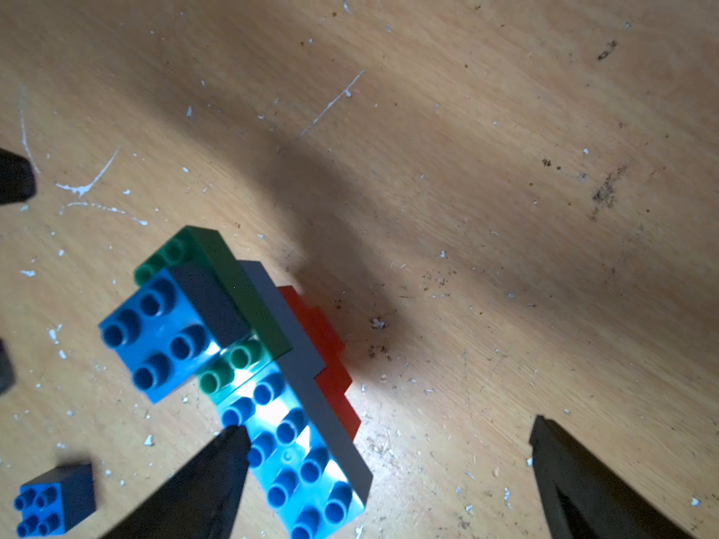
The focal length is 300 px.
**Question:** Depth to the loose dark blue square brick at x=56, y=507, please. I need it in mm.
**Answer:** About 212 millimetres

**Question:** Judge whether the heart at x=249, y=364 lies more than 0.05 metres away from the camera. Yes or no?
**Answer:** Yes

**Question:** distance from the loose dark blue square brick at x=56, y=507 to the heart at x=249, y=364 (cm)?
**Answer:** About 21 centimetres

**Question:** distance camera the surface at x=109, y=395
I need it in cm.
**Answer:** About 23 centimetres

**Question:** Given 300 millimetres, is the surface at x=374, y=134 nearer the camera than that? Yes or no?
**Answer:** Yes

